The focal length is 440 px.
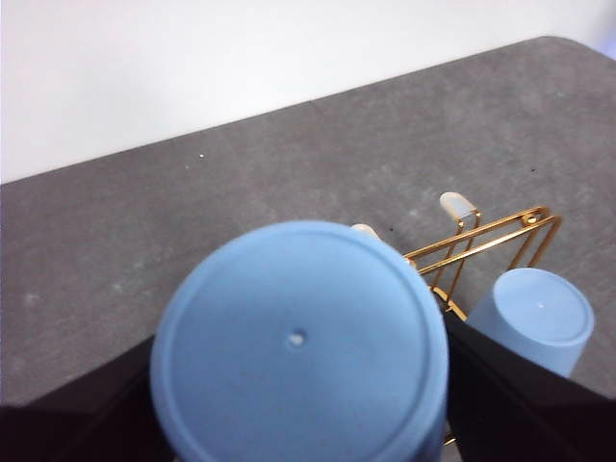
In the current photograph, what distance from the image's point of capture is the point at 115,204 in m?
0.535

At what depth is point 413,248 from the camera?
0.493m

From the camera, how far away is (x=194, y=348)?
8.9 centimetres

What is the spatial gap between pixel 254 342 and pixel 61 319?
417 millimetres

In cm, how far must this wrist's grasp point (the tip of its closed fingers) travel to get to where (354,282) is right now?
4.3

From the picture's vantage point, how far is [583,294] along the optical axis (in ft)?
1.487

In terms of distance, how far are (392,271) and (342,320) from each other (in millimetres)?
15

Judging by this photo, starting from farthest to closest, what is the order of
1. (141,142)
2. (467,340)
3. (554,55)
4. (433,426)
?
(554,55) → (141,142) → (467,340) → (433,426)

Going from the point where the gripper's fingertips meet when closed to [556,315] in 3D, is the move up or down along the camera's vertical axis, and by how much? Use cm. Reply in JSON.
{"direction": "down", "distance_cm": 2.4}

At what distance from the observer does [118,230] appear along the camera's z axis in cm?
50.6

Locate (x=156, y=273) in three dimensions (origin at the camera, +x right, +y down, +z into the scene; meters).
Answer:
(-0.169, 0.045, 0.465)

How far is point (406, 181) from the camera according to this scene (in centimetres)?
56.7

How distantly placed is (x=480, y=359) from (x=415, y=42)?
2.302 feet

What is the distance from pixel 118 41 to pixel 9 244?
0.855 ft

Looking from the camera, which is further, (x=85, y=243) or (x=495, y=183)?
(x=495, y=183)

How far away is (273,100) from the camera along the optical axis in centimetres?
65.0

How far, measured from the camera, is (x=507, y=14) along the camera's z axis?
755 millimetres

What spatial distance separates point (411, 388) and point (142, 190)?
0.533 meters

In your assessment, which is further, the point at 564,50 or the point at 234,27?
the point at 564,50

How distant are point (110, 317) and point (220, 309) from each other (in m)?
0.387

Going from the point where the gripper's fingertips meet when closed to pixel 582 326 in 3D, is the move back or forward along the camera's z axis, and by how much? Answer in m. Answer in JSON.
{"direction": "forward", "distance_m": 0.129}

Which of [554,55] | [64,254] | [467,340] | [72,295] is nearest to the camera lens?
[467,340]

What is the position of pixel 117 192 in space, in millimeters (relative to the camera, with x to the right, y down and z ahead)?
(-247, -50, 550)

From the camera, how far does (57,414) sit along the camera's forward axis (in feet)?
0.229

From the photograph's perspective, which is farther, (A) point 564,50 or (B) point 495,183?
(A) point 564,50

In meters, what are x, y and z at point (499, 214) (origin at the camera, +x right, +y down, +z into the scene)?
(0.221, -0.021, 0.527)

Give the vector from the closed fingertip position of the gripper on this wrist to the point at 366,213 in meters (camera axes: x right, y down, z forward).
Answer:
(0.062, -0.049, 0.395)
